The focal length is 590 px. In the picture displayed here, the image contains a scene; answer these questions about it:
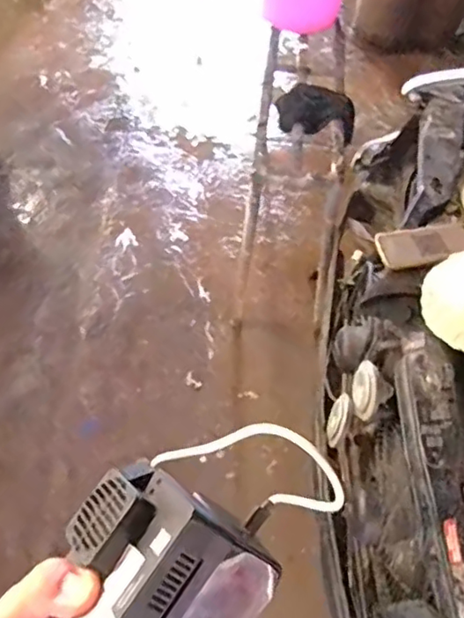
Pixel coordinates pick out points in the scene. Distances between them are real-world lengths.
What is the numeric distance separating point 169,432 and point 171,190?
881mm

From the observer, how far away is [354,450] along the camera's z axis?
44.41 inches

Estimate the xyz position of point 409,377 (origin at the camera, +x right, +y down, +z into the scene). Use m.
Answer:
(0.264, 0.101, 0.872)

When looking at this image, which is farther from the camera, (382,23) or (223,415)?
(382,23)

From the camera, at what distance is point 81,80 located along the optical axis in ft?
7.743

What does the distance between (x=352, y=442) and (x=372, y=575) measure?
0.731ft

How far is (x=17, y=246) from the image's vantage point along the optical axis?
1.905 m

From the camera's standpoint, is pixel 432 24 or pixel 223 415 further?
pixel 432 24

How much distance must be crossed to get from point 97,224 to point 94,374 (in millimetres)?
552

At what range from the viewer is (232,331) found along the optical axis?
1.780 meters

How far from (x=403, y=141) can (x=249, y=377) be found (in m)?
0.763

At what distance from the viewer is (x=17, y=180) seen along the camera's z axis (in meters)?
2.053

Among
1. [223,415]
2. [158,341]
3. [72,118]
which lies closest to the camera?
[223,415]

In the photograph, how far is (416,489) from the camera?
2.715ft

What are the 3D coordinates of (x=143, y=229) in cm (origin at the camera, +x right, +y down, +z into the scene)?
(-29.3, -26.7, 196.7)

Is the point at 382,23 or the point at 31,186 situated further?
the point at 382,23

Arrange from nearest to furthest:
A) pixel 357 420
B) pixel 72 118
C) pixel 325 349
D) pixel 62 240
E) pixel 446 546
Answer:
pixel 446 546
pixel 357 420
pixel 325 349
pixel 62 240
pixel 72 118

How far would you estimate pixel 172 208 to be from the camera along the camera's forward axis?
201.5 cm

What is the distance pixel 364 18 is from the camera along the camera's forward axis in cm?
237.7

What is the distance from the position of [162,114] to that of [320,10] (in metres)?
0.895

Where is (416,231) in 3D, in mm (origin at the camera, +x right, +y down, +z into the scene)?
(325, -138, 1019)

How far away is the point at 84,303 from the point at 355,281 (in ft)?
2.927

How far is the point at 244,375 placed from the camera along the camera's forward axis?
1.687 m
